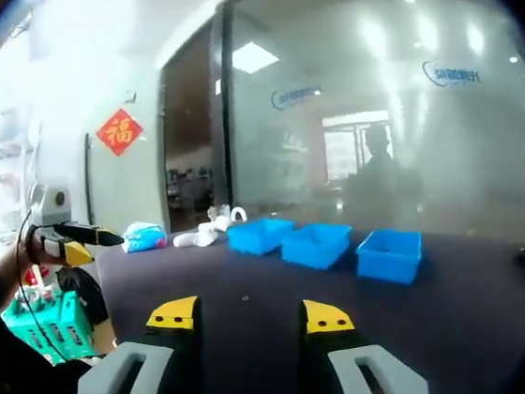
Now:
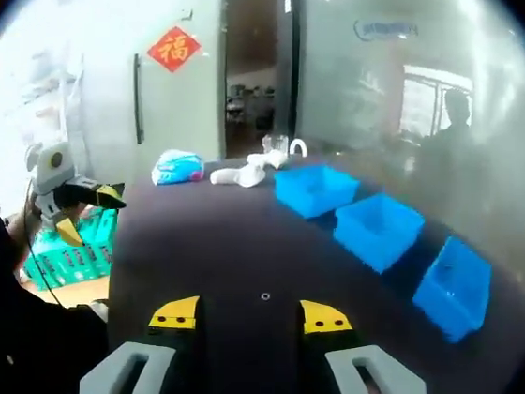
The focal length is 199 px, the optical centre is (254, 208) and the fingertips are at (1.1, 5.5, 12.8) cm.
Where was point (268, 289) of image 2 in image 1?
[246, 294]
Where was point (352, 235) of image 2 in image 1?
[298, 252]
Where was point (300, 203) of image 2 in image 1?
[253, 244]
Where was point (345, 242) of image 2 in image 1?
[292, 259]
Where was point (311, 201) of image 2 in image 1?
[261, 239]
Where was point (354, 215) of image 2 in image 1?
[296, 240]
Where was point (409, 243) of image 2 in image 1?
[344, 244]
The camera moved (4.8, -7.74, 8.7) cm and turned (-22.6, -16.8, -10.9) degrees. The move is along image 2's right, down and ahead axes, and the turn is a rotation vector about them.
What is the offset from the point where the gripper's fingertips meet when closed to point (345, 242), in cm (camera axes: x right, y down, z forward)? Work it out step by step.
In image 1: (292, 259)
Lens distortion: small
Without the rotation = (292, 259) rotated by (22.6, 16.8, 10.9) degrees = (352, 193)
Disparity in y = 193 - 242 = -49 px
Pixels from centre = 193 - 208 = -15 px
Depth = (focal length * move down - pixels from centre * move ahead) / disparity = (199 * (-7.74) - (-15) * 8.7) / (-49) = (-1540.26 - (-130.5)) / (-49) = -1409.76 / (-49) = 28.8 cm
Right of the camera ~ 14.3 cm
Down from the camera ~ 5.4 cm
Offset = (right, down, depth) - fingertips = (14.3, 5.4, 28.8) - (1.1, 5.5, 12.8) = (13.2, -0.1, 16.0) cm
Between the fingers? no
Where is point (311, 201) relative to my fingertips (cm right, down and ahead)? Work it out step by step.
In image 1: (261, 239)
Lens distortion: small
Without the rotation = (261, 239) rotated by (22.6, 16.8, 10.9) degrees = (324, 166)
Disparity in y = 166 - 201 = -35 px
Pixels from centre = 166 - 208 = -42 px
Depth = (focal length * move down - pixels from centre * move ahead) / disparity = (199 * (-7.74) - (-42) * 8.7) / (-35) = (-1540.26 - (-365.4)) / (-35) = -1174.86 / (-35) = 33.6 cm
Right of the camera ~ 9.9 cm
Down from the camera ~ -1.2 cm
Offset = (right, down, depth) - fingertips = (9.9, -1.2, 33.6) - (1.1, 5.5, 12.8) = (8.8, -6.7, 20.8) cm
Between the fingers? no
